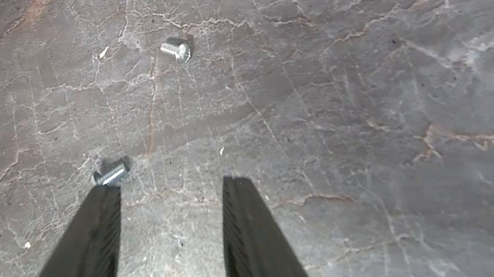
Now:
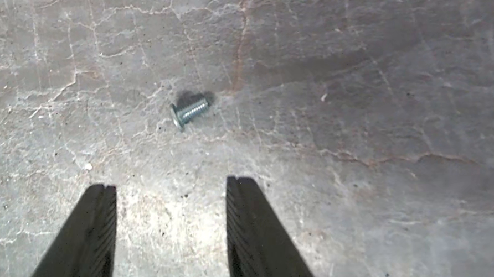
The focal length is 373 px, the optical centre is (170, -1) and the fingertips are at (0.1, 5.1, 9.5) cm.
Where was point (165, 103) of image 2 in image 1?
[93, 172]
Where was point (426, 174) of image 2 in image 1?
[312, 216]
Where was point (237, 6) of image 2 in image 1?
[148, 76]
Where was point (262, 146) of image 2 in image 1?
[174, 205]
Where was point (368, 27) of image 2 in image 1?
[250, 83]
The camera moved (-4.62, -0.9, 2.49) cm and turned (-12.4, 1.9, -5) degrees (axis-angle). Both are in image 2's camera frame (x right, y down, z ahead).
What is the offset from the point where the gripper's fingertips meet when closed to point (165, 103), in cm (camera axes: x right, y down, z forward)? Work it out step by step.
In image 1: (93, 172)
Lens distortion: small
Corrected for the turn = (93, 172) rotated by (12.4, -1.9, 5) degrees = (75, 75)
Shift in x = 75 - 165 = -90 px
Pixels from centre = 75 - 170 = -95 px
Depth = (focal length * move right - pixels from centre * move ahead) / shift = (373 * (-4.62) - (-95) * 2.49) / (-90) = (-1723.26 - (-236.55)) / (-90) = -1486.71 / (-90) = 16.5 cm
Right of the camera: about -0.2 cm
Down from the camera: about 4.3 cm
From the fingertips = (right, down, depth) - fingertips = (-0.2, 4.3, 16.5) - (0.1, 5.1, 9.5) = (-0.3, -0.8, 7.0) cm
Between the fingers? no
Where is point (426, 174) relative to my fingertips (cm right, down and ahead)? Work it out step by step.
In image 1: (312, 216)
Lens distortion: small
Corrected for the turn = (312, 216) rotated by (12.4, -1.9, 5) degrees = (271, 127)
Shift in x = 271 - 426 = -155 px
Pixels from centre = 271 - 170 = 101 px
Depth = (focal length * move right - pixels from centre * move ahead) / shift = (373 * (-4.62) - 101 * 2.49) / (-155) = (-1723.26 - 251.49) / (-155) = -1974.75 / (-155) = 12.7 cm
Right of the camera: about 8.7 cm
Down from the camera: about 5.6 cm
From the fingertips = (right, down, depth) - fingertips = (8.7, 5.6, 12.7) - (0.1, 5.1, 9.5) = (8.6, 0.5, 3.2) cm
Between the fingers? no
